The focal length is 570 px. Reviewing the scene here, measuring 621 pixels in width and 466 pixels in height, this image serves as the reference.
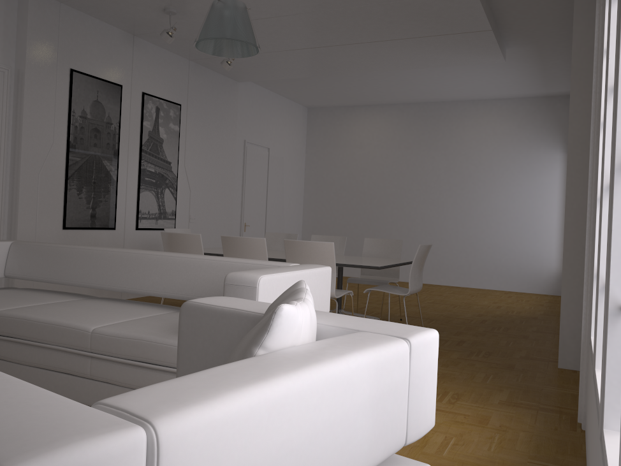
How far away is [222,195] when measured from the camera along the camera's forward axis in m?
8.99

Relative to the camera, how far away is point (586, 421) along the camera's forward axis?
2.96m

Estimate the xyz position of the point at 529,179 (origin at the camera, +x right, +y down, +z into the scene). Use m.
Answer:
(3.91, -0.96, 10.09)

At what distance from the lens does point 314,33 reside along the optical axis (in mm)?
6650

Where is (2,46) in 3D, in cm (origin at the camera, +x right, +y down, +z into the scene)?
(-309, -187, 562)

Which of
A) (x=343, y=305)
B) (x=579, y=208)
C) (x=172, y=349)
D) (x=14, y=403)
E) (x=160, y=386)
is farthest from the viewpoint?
(x=343, y=305)

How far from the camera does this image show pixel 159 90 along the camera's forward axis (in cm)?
750

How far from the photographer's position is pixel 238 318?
5.23 feet

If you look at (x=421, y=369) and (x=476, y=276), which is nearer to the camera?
(x=421, y=369)

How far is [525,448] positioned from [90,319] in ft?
7.63

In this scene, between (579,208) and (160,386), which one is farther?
(579,208)

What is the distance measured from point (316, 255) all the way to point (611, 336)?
329 cm

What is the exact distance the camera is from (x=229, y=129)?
9.05 meters

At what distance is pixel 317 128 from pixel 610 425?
10.6 metres

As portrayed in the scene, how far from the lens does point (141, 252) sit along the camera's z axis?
11.6 feet

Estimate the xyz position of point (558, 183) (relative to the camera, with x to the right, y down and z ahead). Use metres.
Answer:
(4.34, -0.87, 9.89)

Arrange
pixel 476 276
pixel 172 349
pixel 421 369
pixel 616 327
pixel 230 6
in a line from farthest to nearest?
pixel 476 276, pixel 230 6, pixel 172 349, pixel 616 327, pixel 421 369

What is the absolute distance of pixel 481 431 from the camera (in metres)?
3.08

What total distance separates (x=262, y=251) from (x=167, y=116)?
347 cm

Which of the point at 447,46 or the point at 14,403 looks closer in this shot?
the point at 14,403

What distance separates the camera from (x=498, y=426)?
3.17 meters

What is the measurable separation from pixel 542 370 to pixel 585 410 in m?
1.35

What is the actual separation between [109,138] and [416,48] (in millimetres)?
3924
